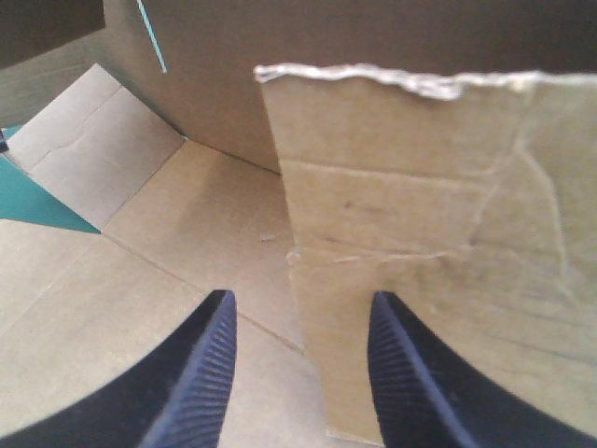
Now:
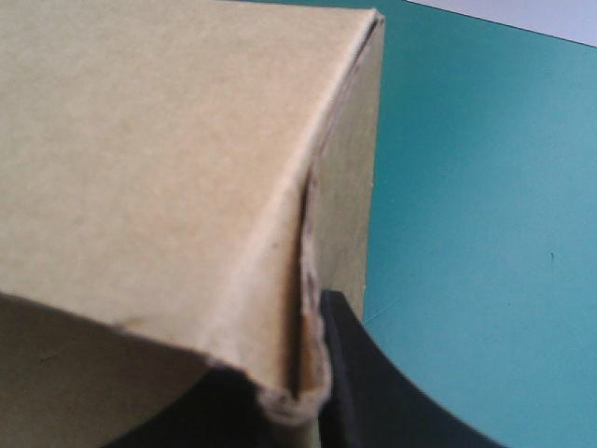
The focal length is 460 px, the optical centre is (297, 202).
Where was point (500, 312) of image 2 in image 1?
out of view
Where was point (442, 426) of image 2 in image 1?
on the gripper
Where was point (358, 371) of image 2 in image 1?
on the gripper
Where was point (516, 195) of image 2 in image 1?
out of view
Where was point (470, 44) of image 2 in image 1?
out of view
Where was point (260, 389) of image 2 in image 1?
on the gripper
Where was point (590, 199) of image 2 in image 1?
out of view
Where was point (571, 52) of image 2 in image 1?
out of view
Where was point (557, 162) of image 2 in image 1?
out of view
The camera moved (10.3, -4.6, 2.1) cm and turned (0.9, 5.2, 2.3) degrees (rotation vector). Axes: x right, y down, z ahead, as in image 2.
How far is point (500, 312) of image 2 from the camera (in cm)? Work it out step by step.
Match in image 1: out of view, so can't triangulate
Estimated depth: about 24.9 cm
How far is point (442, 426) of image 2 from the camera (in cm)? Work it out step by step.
Match in image 1: it moves with the camera, so can't triangulate
Estimated depth: about 6.5 cm
